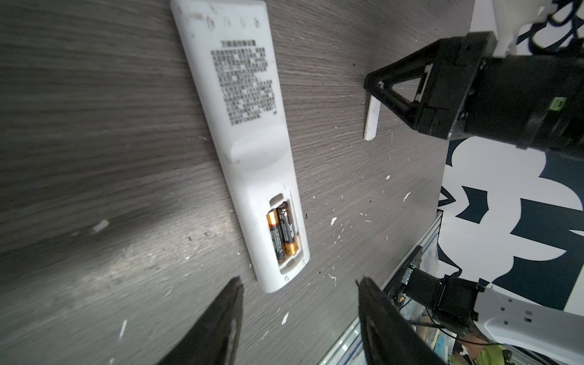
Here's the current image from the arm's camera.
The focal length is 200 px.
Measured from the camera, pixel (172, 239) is 120 millimetres away.
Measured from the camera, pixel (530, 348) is 311 millimetres away.
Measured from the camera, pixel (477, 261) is 634 millimetres away.
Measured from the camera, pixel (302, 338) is 237 millimetres away.
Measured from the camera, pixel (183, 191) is 119 millimetres away.
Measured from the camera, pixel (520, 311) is 328 millimetres away.
